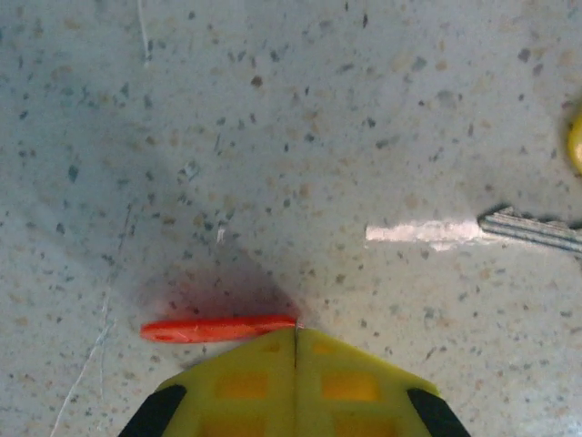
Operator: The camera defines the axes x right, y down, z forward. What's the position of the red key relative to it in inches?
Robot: (-0.9, 1.4, 4.3)
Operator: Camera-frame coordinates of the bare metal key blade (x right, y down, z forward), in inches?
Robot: (2.5, 0.1, 3.6)
